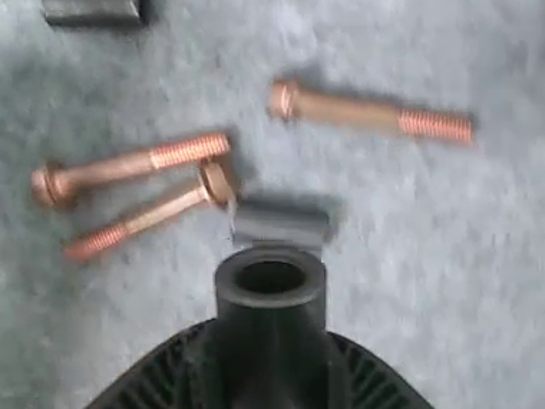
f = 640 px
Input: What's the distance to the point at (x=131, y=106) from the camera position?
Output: 9.9 in from the camera.
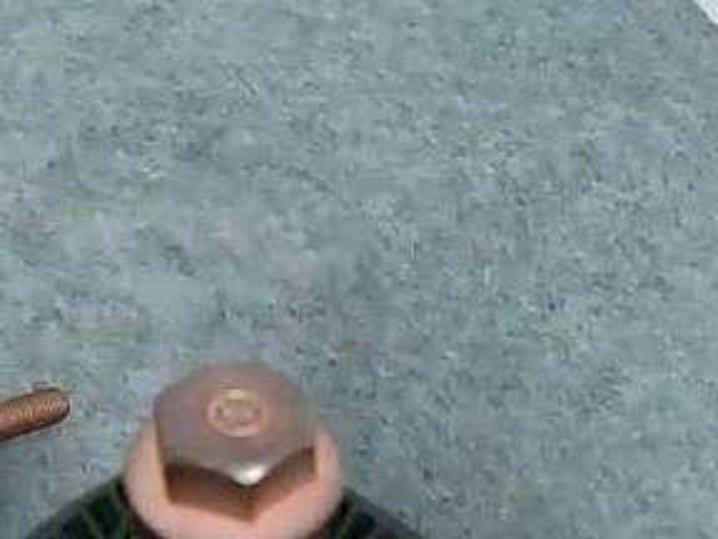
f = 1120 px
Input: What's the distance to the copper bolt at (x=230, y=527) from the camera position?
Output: 4.1 in from the camera.
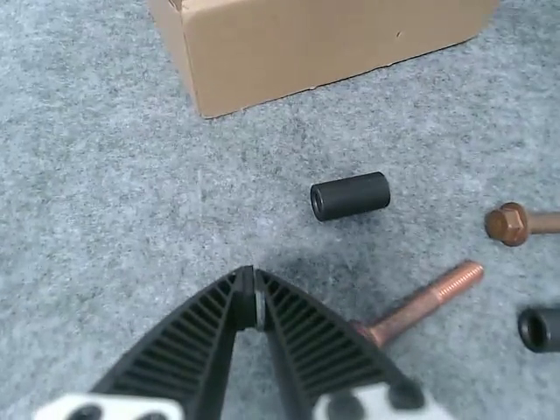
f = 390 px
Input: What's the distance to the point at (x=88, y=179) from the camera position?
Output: 7.8 in from the camera.
